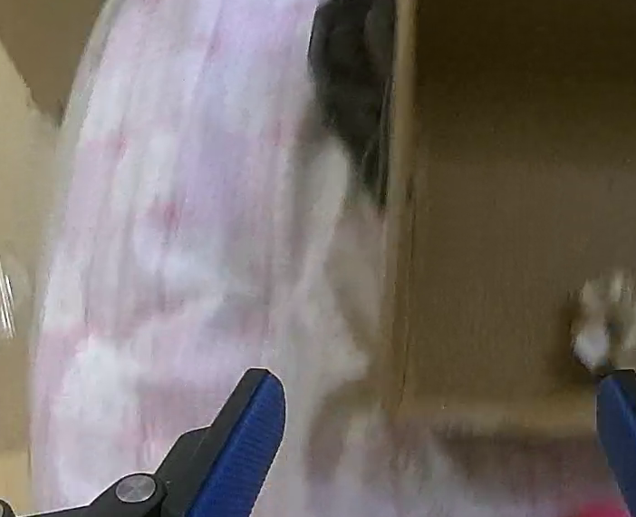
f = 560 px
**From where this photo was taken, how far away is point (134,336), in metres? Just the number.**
0.291

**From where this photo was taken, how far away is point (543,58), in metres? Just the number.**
0.260

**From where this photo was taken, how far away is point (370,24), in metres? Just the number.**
0.302

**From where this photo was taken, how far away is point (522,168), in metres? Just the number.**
0.272

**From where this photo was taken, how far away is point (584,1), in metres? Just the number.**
0.203

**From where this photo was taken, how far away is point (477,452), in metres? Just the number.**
0.232

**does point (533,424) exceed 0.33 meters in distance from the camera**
no

